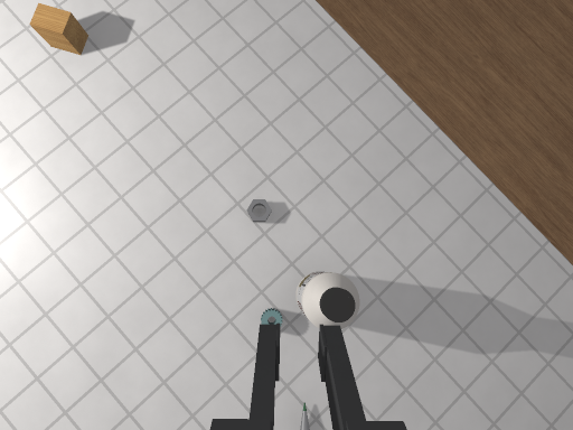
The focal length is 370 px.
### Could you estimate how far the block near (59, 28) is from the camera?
Approx. 17 inches.

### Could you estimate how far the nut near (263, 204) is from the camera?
Approx. 18 inches.

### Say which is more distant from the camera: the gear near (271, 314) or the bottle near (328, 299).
The gear.

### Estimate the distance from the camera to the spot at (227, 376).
Approx. 17 inches.

